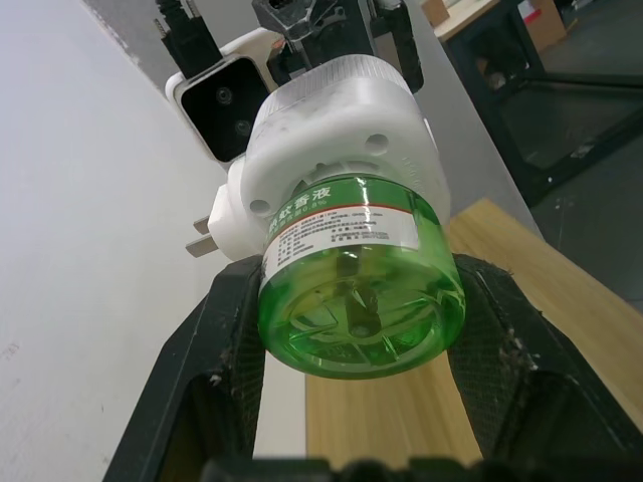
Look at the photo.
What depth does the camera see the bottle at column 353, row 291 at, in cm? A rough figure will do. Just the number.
7

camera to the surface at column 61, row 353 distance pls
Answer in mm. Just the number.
268

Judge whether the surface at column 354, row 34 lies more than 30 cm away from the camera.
nope

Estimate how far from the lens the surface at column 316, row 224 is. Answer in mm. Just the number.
78

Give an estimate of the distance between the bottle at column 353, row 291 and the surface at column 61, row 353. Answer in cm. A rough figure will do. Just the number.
28

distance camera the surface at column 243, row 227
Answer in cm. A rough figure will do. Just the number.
12

